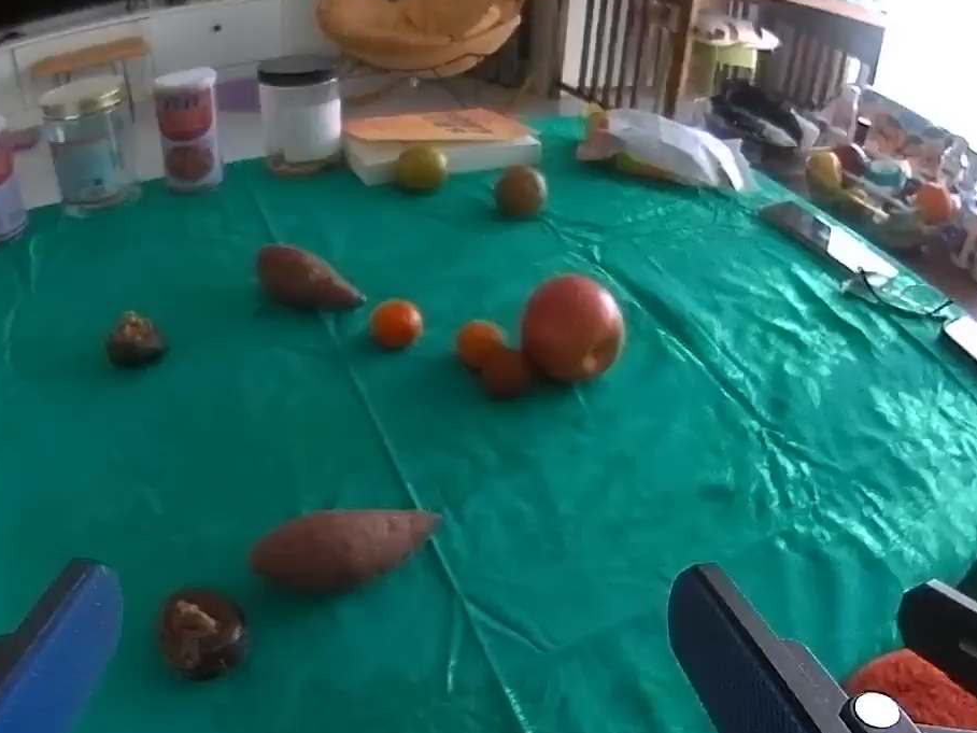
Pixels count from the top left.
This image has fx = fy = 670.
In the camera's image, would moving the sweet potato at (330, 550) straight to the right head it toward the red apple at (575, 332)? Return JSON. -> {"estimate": "yes"}
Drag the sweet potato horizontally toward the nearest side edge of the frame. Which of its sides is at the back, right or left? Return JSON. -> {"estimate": "right"}
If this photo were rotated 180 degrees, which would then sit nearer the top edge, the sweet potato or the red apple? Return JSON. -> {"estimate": "the sweet potato"}
